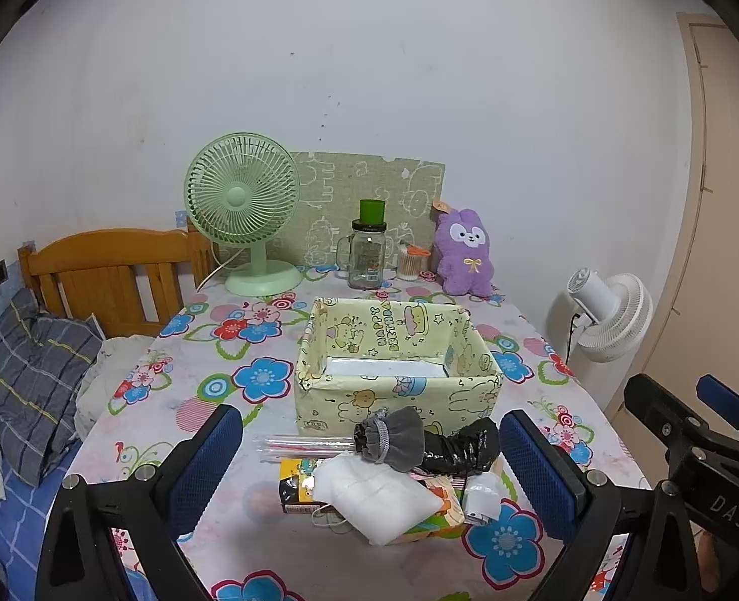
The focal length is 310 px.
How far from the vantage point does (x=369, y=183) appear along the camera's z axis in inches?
27.75

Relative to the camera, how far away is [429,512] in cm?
20.2

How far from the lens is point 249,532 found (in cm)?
19.8

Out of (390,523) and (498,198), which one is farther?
(498,198)

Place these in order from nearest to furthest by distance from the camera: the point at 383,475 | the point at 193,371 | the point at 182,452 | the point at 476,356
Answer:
the point at 182,452 < the point at 383,475 < the point at 476,356 < the point at 193,371

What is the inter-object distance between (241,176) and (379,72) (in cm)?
42.0

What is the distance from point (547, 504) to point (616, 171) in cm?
108.8

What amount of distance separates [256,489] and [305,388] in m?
0.118

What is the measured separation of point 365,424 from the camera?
9.88 inches

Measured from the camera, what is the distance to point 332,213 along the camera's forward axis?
73.0 cm

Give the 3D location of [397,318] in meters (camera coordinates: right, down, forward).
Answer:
(0.037, 0.024, 0.401)

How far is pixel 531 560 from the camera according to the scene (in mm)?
174

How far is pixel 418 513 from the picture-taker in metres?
0.196

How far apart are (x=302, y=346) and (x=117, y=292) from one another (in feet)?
2.735

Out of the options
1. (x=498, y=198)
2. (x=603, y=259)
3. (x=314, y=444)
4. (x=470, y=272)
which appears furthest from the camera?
(x=603, y=259)

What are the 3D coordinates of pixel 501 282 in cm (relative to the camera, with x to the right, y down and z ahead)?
(38.2, -5.7, 84.1)

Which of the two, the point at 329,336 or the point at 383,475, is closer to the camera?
the point at 383,475

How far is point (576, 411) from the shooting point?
0.352 meters

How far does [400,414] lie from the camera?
0.256 m

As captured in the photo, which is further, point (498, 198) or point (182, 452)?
point (498, 198)

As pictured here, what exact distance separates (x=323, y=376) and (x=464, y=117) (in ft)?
2.289

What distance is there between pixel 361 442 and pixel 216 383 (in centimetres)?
23.2

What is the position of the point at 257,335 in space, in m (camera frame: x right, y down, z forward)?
(-0.181, 0.055, 0.476)
